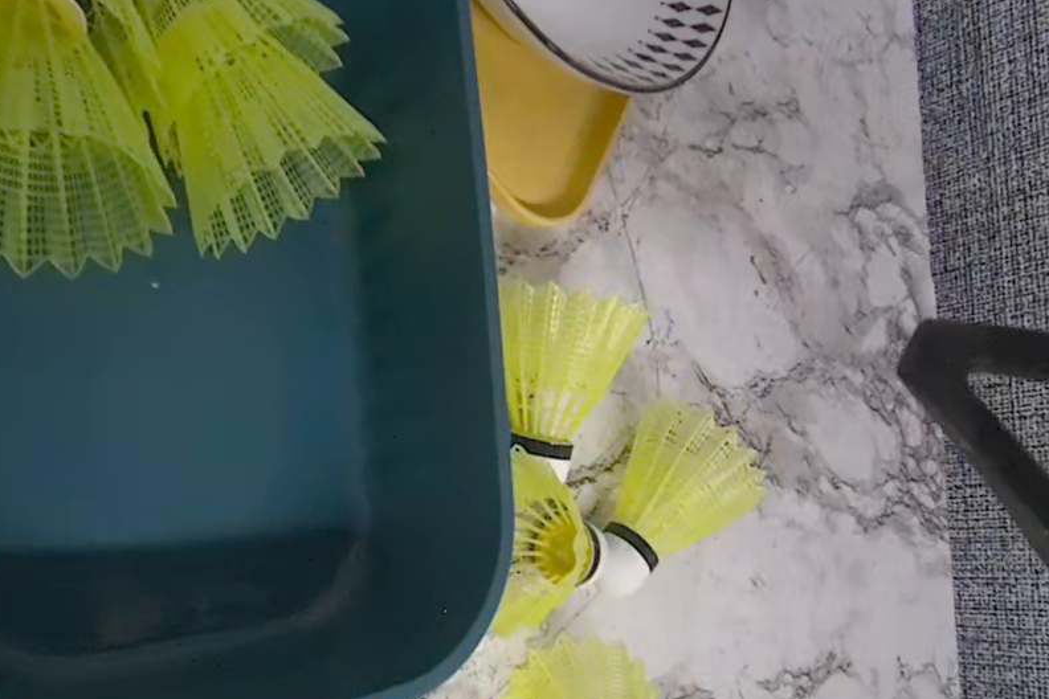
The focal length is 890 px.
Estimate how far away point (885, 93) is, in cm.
61.1
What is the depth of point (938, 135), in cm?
70.5
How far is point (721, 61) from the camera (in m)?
0.481
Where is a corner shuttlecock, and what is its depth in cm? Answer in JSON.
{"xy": [689, 494], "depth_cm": 37.8}
